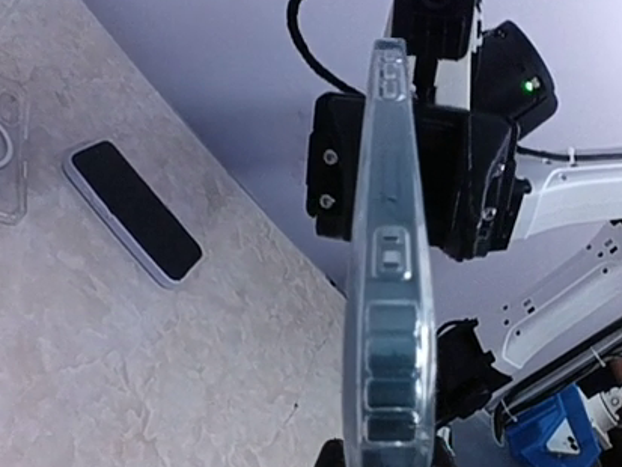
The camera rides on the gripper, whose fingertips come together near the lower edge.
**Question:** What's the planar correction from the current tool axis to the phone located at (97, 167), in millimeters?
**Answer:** It's 248 mm to the left and 81 mm down.

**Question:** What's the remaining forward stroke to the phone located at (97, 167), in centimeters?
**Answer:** About 33.8 cm.

